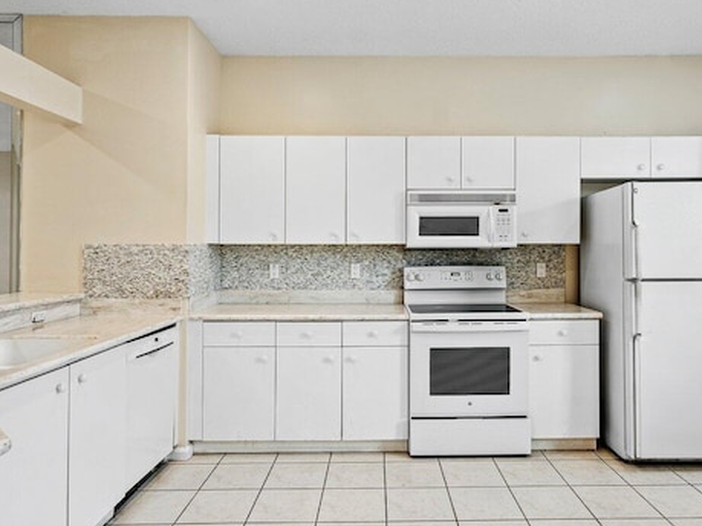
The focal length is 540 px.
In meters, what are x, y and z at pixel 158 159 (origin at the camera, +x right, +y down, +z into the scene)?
(-1.16, -0.62, 3.26)

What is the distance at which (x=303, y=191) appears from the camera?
3568 mm

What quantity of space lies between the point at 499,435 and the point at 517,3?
8.28 feet

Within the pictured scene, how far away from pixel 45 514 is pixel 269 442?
1566 mm

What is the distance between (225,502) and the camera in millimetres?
2661

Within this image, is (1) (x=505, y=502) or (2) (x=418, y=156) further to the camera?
(2) (x=418, y=156)

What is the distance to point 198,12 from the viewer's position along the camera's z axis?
3.22 meters

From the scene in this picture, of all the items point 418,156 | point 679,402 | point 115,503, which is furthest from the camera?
point 418,156

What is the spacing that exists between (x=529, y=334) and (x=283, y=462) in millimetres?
1688

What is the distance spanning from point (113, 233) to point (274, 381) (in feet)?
4.32

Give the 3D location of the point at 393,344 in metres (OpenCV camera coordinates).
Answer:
(0.27, 0.50, 3.28)

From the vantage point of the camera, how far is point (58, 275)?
3.27m

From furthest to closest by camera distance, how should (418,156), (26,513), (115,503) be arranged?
(418,156), (115,503), (26,513)

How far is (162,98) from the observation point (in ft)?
10.7

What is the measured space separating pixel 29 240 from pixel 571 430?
3.50 m

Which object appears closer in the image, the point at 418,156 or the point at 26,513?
the point at 26,513

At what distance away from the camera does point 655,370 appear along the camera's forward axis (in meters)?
3.02

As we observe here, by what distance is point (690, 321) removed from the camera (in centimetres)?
300

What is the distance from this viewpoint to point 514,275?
3.84 meters

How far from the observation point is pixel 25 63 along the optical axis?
2.79 meters

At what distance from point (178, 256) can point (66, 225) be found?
70 centimetres

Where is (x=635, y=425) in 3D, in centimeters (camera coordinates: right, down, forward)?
(164, 94, 302)

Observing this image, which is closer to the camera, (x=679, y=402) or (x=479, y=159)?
(x=679, y=402)
